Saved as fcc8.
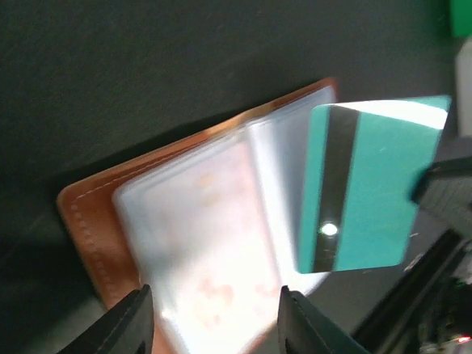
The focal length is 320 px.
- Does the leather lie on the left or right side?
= left
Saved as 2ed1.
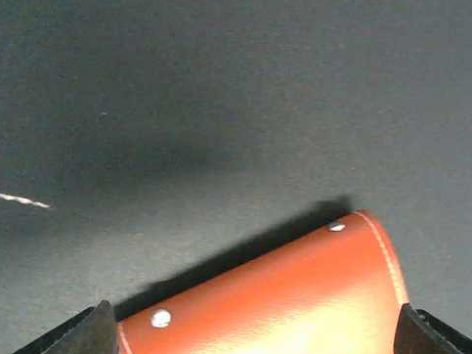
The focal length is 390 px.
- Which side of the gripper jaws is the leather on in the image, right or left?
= right
